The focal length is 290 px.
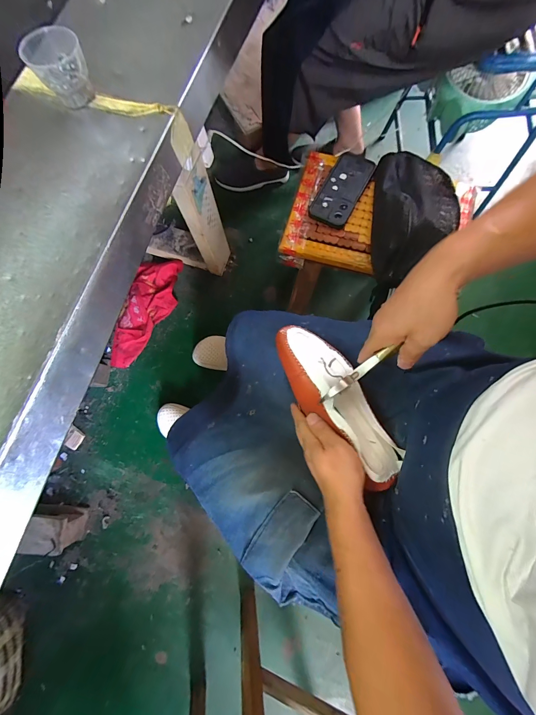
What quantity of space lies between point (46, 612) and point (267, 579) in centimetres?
93.1

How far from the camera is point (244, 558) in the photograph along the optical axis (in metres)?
0.41

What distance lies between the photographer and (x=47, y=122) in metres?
0.36

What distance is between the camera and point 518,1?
1.739 ft

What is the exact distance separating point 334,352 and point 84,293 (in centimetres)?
32.6

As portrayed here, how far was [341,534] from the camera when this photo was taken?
1.041 feet

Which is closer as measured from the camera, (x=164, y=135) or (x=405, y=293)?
(x=405, y=293)

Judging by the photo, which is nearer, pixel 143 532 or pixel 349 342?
pixel 349 342

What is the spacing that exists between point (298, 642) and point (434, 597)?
781mm

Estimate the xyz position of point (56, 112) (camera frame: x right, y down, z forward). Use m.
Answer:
(-0.262, -0.304, 0.363)

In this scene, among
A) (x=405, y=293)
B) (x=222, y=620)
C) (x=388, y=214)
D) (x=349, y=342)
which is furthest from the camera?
(x=222, y=620)

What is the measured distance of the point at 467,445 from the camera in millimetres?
269

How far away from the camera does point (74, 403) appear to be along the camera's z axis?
0.33m

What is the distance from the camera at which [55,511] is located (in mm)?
921

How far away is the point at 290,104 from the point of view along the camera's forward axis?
835 mm

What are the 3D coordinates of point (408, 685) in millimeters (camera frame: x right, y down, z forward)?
(108, 252, 225)

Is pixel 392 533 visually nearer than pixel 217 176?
Yes

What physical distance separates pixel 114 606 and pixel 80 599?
0.349 ft

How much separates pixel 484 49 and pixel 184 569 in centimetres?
149.0

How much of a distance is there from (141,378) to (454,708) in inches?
39.61

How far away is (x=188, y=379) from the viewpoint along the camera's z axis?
1016 mm

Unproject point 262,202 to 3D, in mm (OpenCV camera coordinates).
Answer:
(-24, -629, 1187)

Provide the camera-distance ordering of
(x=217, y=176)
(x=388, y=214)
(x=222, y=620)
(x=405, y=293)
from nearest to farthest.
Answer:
(x=405, y=293), (x=388, y=214), (x=222, y=620), (x=217, y=176)
